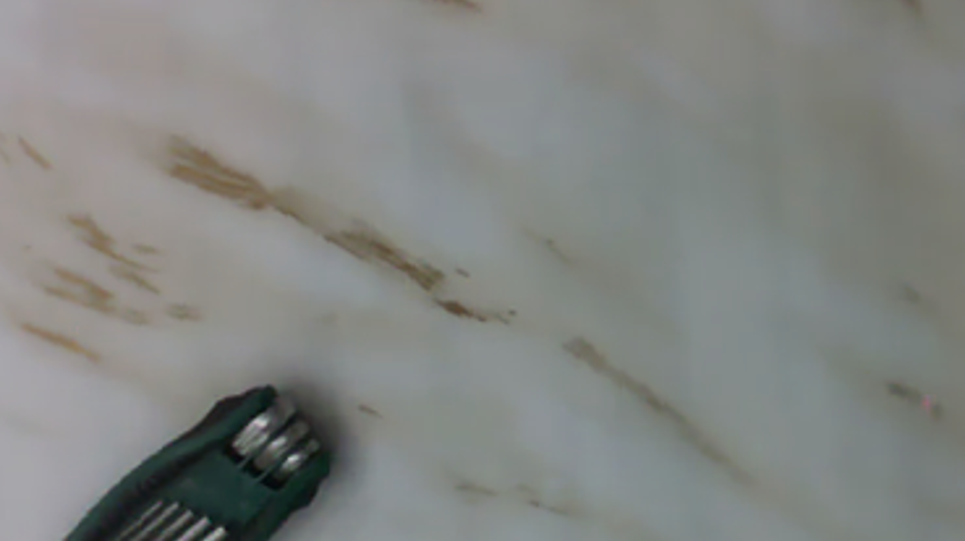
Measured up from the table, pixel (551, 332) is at 0.0 centimeters.
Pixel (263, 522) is 1.7 centimeters above the table.
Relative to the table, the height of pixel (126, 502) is 1.9 centimeters.
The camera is 41.1 centimeters above the table.
